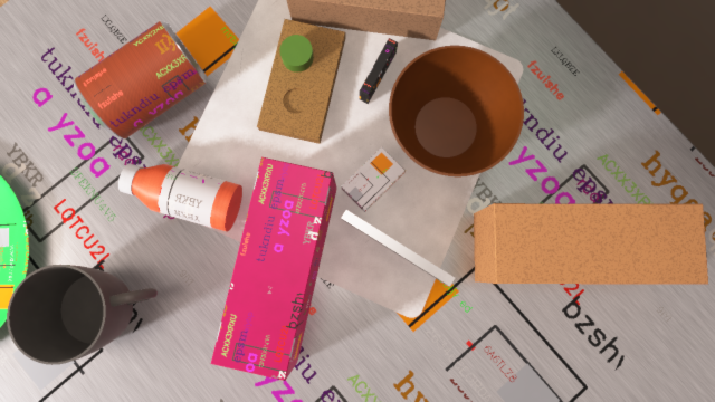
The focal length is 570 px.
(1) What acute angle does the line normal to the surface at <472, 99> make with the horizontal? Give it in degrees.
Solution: 31°
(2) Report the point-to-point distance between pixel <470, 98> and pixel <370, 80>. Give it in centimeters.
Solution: 10.9 centimeters
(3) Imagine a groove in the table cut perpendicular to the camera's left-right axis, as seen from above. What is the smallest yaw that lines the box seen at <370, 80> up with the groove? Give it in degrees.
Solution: 29°
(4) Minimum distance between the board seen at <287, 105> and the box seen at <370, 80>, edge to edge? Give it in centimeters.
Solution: 3.0 centimeters
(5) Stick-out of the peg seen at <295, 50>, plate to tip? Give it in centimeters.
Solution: 1.9 centimeters
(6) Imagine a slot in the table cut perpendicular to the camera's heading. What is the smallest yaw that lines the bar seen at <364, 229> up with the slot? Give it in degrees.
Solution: 32°
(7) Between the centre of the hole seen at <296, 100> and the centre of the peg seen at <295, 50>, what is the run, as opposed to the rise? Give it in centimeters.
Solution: 4.8 centimeters
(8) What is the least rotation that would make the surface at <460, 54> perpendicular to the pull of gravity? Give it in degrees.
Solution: 74°
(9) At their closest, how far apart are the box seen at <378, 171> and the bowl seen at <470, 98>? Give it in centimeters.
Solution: 1.8 centimeters
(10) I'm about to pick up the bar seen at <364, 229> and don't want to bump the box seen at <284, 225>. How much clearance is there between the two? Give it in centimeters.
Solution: 1.2 centimeters
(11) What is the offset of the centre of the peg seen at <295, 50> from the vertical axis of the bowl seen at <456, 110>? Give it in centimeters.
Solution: 17.3 centimeters
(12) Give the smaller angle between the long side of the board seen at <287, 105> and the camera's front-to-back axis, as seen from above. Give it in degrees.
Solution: 14°
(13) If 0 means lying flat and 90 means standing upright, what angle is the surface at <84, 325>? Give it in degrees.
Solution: 0°
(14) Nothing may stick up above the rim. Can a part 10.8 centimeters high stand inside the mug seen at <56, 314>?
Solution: No
